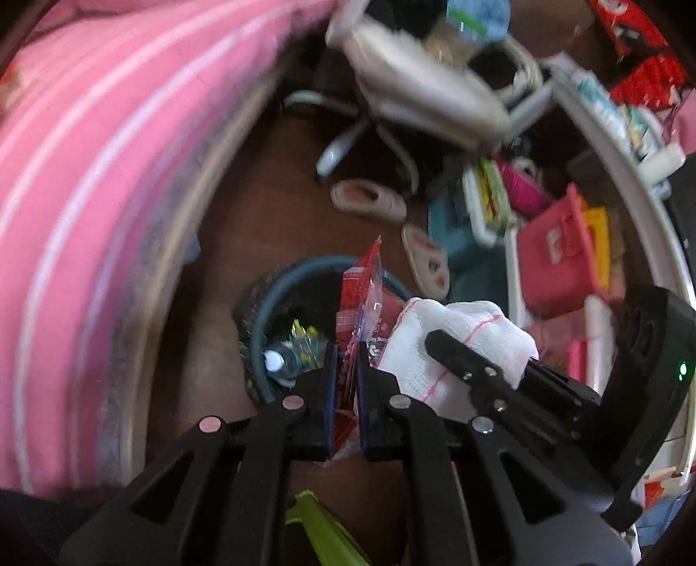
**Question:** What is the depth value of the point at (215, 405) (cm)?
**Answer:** Roughly 50 cm.

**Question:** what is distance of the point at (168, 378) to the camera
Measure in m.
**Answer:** Roughly 0.48 m.

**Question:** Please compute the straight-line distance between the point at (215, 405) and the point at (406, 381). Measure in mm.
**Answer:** Roughly 522 mm.

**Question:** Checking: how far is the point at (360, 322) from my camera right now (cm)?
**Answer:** Roughly 13 cm.

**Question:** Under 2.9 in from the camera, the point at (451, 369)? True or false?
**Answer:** False.

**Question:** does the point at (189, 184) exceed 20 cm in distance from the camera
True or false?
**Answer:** True.

